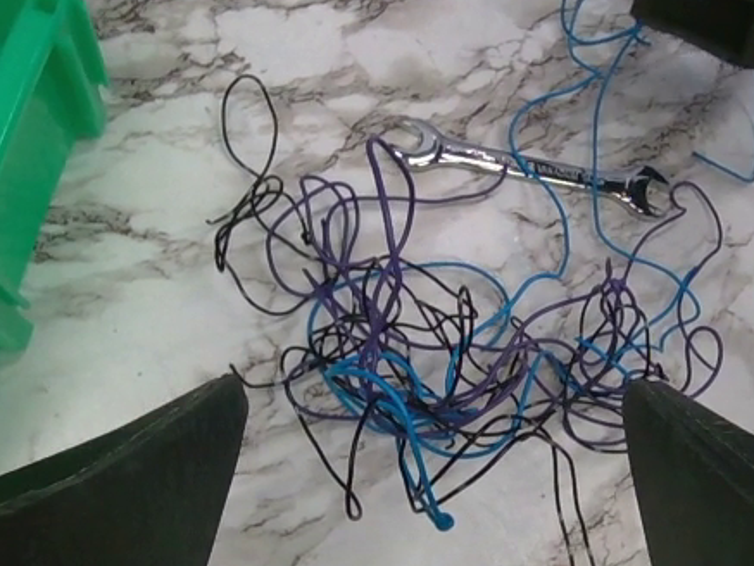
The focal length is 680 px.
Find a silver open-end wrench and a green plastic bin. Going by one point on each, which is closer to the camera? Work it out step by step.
Silver open-end wrench: pixel (433, 150), depth ≈ 31.6 cm
Green plastic bin: pixel (7, 71), depth ≈ 19.2 cm
Comparison: 19.2 < 31.6
Answer: green plastic bin
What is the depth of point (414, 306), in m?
0.299
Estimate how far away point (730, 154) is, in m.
0.381
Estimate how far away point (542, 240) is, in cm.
32.8
